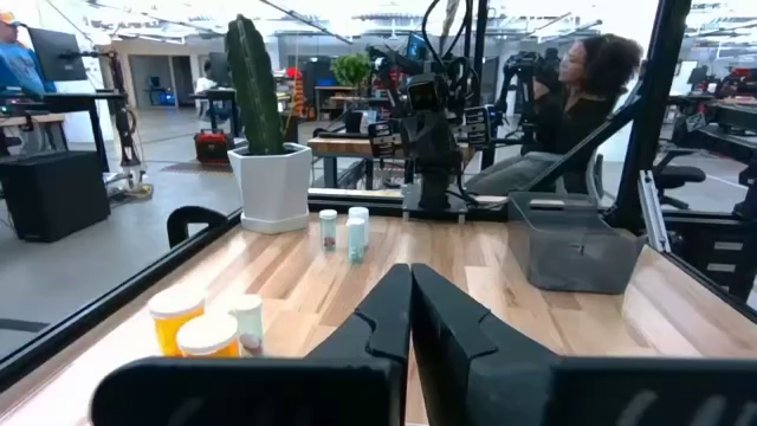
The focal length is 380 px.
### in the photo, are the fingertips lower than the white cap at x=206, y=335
No

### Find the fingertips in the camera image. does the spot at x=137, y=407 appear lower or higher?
Lower

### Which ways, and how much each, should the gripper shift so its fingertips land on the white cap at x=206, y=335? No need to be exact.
Left 15cm, down 13cm, forward 15cm

